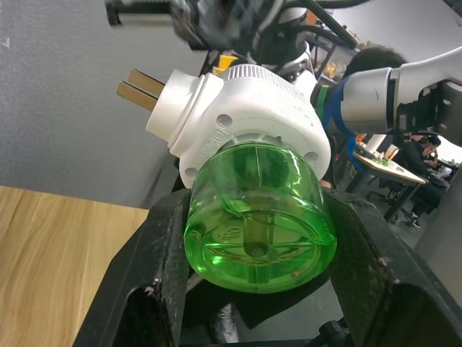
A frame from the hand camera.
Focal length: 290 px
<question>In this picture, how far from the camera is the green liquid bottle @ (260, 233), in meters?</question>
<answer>Approximately 0.078m.</answer>
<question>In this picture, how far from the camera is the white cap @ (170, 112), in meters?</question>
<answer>Approximately 0.106m.</answer>
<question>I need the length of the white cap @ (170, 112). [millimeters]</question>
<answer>Approximately 26mm.</answer>
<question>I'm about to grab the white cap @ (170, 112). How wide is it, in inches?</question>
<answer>Approximately 0.5in.</answer>
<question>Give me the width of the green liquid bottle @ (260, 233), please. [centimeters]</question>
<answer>Approximately 4.0cm.</answer>
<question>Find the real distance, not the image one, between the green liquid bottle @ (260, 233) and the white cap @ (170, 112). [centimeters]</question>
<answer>Approximately 5.7cm.</answer>
